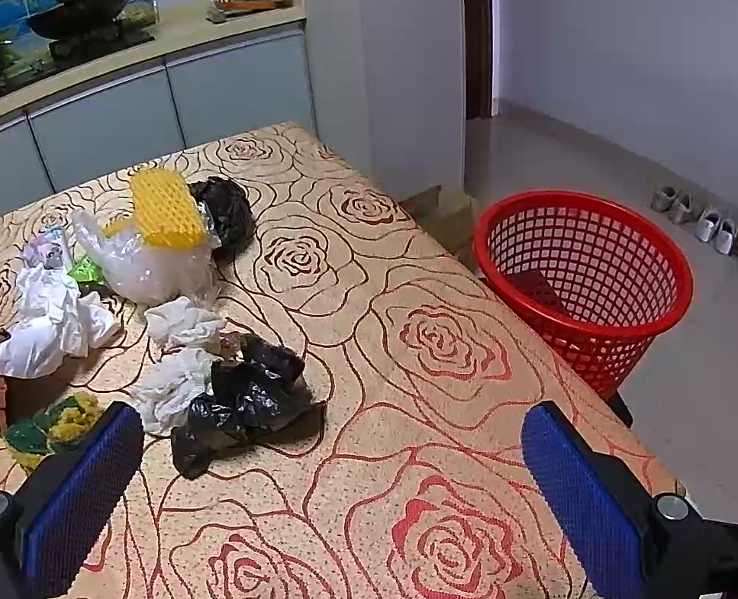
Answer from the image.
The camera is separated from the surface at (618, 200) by 1.72 meters.
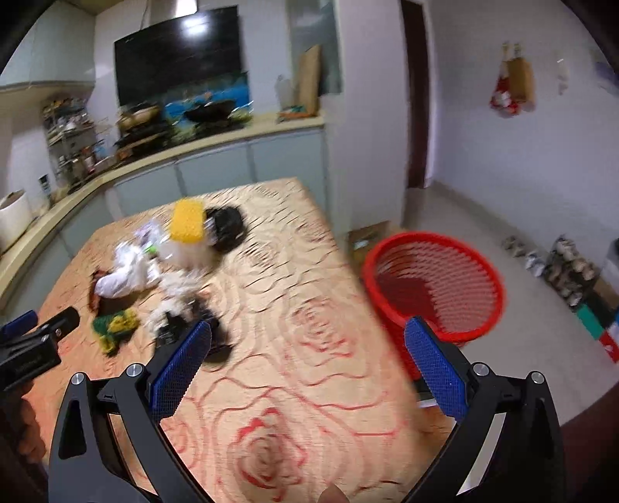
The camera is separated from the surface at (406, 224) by 1.66 meters.
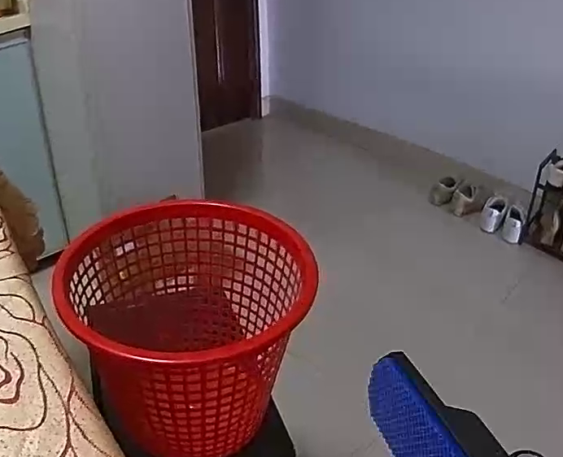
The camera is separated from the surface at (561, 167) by 1.51 meters.
